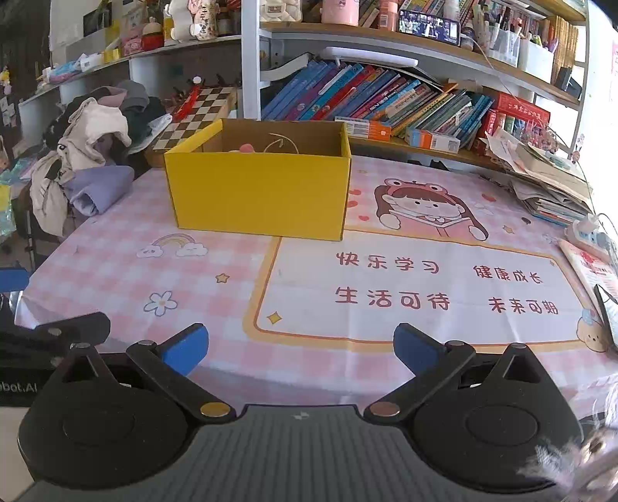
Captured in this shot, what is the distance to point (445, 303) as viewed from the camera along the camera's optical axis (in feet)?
0.990

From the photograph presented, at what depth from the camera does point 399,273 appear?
1.120ft

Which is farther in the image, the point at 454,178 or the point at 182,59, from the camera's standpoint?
the point at 182,59

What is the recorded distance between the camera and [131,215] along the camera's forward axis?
1.429 ft

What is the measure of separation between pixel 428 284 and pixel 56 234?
0.787m

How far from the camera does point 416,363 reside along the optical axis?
0.341 feet

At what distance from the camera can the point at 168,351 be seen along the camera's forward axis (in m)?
0.092

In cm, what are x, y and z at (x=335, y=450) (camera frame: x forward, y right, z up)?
(4.5, 0.7, -3.6)

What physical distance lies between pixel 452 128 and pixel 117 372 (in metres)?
0.853

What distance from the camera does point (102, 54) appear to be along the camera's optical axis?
607 mm

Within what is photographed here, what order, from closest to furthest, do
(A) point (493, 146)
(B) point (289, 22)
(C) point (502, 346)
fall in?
(C) point (502, 346) < (B) point (289, 22) < (A) point (493, 146)

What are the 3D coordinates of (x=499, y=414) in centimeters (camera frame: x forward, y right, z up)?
(4.6, 4.5, -3.5)

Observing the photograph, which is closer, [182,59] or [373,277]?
[373,277]

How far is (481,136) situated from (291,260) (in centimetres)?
69.0

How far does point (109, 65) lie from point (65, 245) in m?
0.695

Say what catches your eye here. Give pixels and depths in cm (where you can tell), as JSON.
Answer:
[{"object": "desk", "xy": [116, 270], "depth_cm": 32.7}, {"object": "power strip", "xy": [591, 231]}]

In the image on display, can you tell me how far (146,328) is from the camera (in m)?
0.264

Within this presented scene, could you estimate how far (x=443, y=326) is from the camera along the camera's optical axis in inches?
10.87
